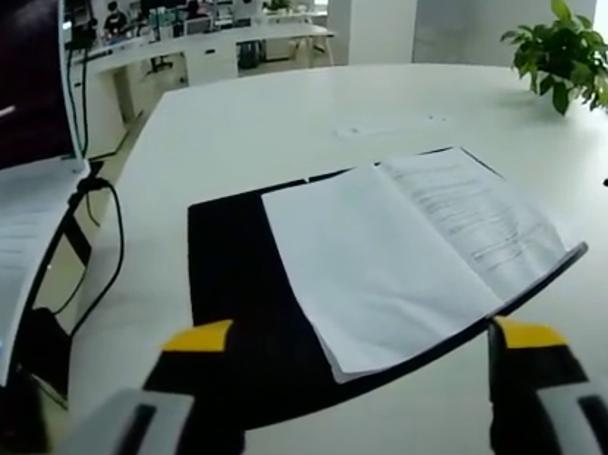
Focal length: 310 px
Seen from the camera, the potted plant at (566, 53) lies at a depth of 53.7 cm.
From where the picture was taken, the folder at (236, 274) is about 34.2 cm away.
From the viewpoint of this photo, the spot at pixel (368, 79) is 89.9 cm away.
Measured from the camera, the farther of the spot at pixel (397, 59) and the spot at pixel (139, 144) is the spot at pixel (397, 59).
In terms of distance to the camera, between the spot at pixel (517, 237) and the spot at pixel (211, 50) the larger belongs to the spot at pixel (211, 50).
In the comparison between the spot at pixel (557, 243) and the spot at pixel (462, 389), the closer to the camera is the spot at pixel (462, 389).
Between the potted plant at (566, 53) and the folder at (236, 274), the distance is 99.9 cm.
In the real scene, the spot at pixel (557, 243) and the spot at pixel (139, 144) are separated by 81.2 cm, point to point.
